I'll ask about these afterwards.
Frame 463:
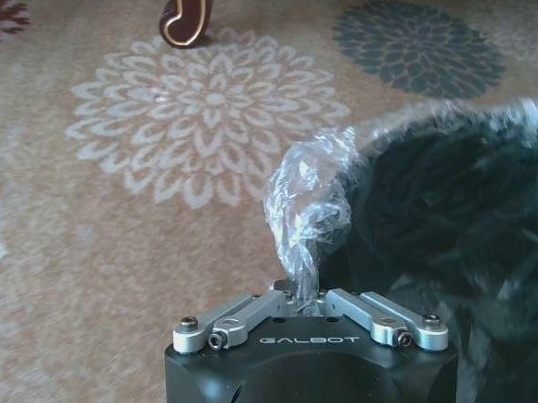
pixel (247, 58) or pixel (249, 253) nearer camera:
Pixel (249, 253)
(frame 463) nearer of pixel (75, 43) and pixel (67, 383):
Pixel (67, 383)
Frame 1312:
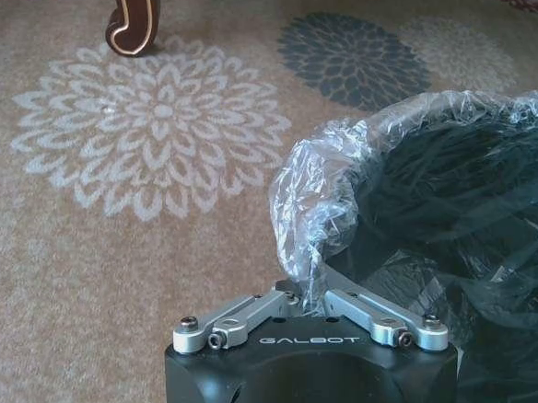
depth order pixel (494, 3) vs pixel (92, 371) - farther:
Pixel (494, 3)
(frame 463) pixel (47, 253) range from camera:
17 in
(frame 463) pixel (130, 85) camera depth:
24 in
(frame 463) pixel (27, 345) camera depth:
15 in
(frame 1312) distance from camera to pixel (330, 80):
31 in
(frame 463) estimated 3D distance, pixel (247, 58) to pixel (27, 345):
22 in
